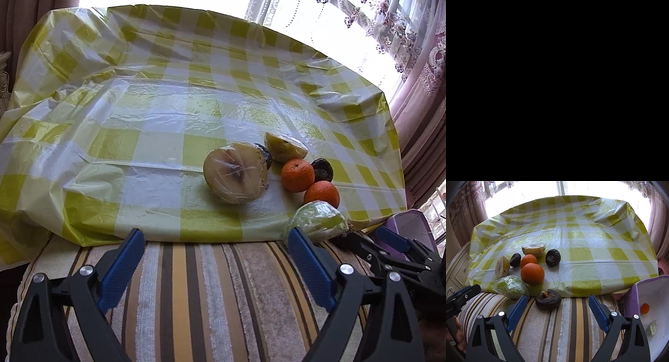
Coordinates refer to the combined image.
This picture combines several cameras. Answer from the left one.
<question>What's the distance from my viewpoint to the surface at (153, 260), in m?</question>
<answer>around 0.135 metres</answer>
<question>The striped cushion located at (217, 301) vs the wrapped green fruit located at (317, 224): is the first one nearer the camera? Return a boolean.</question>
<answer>true</answer>
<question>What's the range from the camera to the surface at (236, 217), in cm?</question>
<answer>around 18.5 centimetres</answer>
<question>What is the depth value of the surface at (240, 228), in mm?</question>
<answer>around 177 millimetres</answer>
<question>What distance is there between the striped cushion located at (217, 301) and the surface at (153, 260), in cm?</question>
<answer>around 5.9 centimetres</answer>
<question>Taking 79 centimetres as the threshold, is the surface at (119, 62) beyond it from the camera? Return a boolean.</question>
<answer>false</answer>
